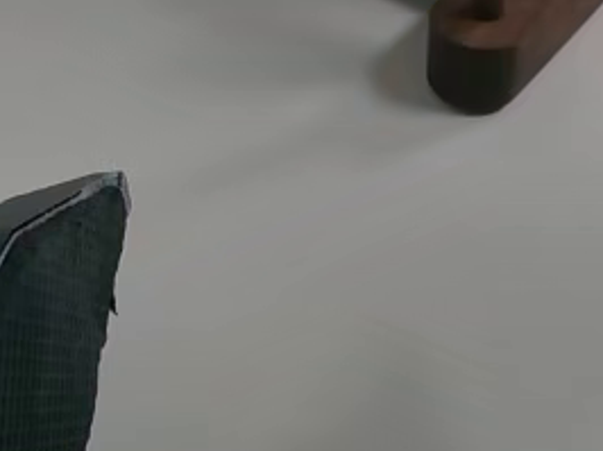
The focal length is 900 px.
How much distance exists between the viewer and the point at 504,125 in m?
0.208

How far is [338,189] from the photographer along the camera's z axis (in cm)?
19.8

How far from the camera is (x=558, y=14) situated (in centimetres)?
20.6

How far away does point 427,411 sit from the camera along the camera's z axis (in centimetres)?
15.8

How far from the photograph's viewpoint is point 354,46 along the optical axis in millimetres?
228

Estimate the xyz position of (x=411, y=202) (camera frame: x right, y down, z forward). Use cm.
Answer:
(2.4, -0.5, 19.4)

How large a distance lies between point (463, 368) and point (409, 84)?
3.24 inches

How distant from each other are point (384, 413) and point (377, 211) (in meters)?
0.049

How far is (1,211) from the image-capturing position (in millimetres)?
84

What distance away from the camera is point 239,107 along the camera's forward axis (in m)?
0.216

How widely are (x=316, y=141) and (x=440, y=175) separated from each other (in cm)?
3.0

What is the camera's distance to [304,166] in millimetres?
203

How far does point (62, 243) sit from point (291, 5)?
0.167 metres

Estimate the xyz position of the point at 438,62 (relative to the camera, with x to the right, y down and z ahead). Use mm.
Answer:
(32, -38, 206)

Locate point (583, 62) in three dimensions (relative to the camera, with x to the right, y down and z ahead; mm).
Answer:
(72, -41, 220)

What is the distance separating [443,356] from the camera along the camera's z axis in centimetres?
16.6
